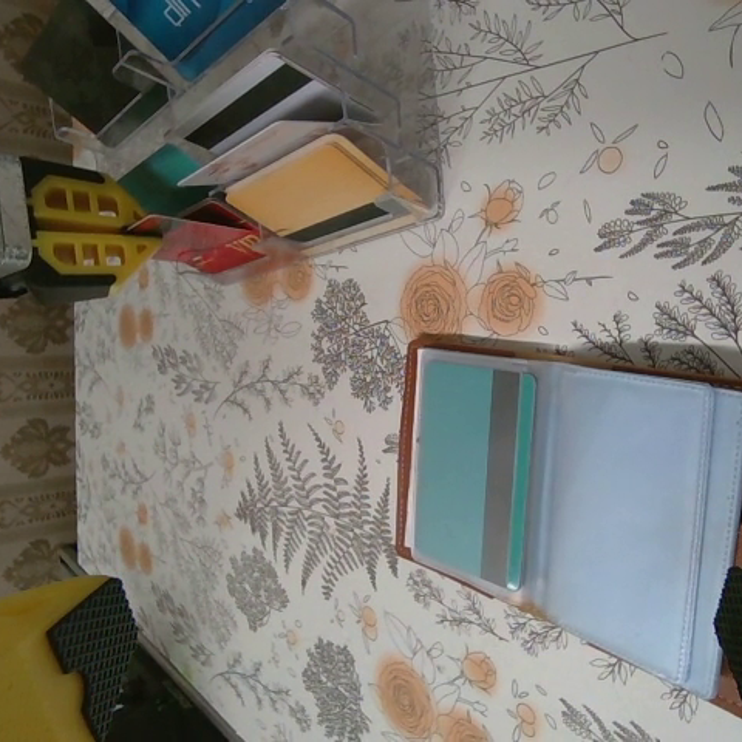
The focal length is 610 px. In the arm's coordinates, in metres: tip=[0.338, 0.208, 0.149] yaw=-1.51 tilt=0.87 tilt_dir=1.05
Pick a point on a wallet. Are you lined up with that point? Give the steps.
Wallet: pixel (654, 487)
Going straight down, the gripper lands at: (708, 483)
Offset right in the image ≈ -0.016 m
Offset up in the image ≈ -0.003 m
Image right, in the arm's axes = (cos(yaw), sin(yaw)) = (cos(-1.51), sin(-1.51)) = (0.061, -0.998)
Image up, in the arm's axes = (-sin(yaw), cos(yaw)) = (0.998, 0.061)
Move = offset right * image right + offset up * image up = -0.016 * (0.061, -0.998) + (-0.003) * (0.998, 0.061) = (-0.004, 0.016) m
Target = tip + move = (0.338, 0.208) + (-0.004, 0.016) = (0.334, 0.224) m
Distance to move = sqrt((-0.004)^2 + 0.016^2) = 0.016 m
Lined up (within 0.02 m)? 0.016 < 0.02, so yes
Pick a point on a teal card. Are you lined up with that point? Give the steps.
Teal card: pixel (476, 408)
Going straight down, the gripper lands at: (708, 483)
Offset right in the image ≈ -0.090 m
Offset up in the image ≈ 0.020 m
Image right, in the arm's axes = (cos(yaw), sin(yaw)) = (cos(-1.51), sin(-1.51)) = (0.061, -0.998)
Image up, in the arm's axes = (-sin(yaw), cos(yaw)) = (0.998, 0.061)
Move = offset right * image right + offset up * image up = -0.090 * (0.061, -0.998) + 0.020 * (0.998, 0.061) = (0.014, 0.091) m
Target = tip + move = (0.338, 0.208) + (0.014, 0.091) = (0.352, 0.299) m
Distance to move = sqrt(0.014^2 + 0.091^2) = 0.092 m
Lined up (within 0.02 m)? 0.092 >= 0.02, so no
